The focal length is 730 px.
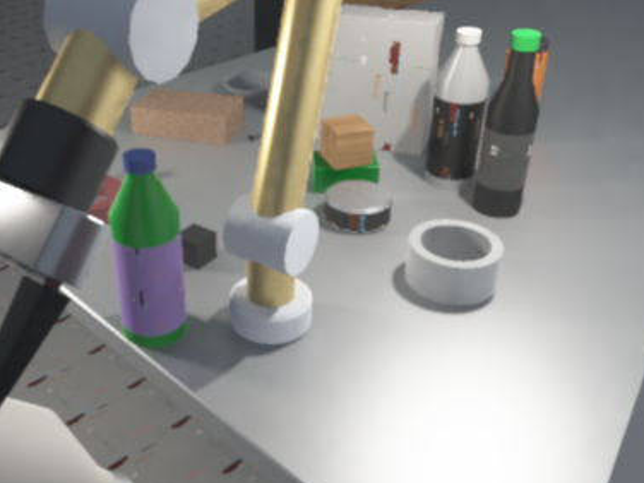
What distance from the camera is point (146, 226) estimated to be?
646 millimetres

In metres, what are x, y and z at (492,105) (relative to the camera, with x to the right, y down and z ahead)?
(0.204, -0.167, 0.913)

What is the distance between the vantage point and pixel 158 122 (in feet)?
3.735

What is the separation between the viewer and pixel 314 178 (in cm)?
100.4

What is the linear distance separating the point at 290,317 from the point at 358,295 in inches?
4.62

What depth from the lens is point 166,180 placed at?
1.025m

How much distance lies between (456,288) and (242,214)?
0.824ft

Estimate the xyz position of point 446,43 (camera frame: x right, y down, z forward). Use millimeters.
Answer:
(267, -433, 1620)

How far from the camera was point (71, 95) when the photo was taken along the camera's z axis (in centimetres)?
40.1

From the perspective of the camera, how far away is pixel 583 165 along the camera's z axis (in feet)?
3.654

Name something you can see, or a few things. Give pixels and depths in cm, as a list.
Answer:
- can (357, 206): 91.0 cm
- box (187, 115): 112.1 cm
- block (197, 245): 82.0 cm

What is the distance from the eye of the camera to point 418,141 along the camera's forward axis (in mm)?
1111

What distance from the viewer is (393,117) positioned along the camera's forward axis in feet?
3.623
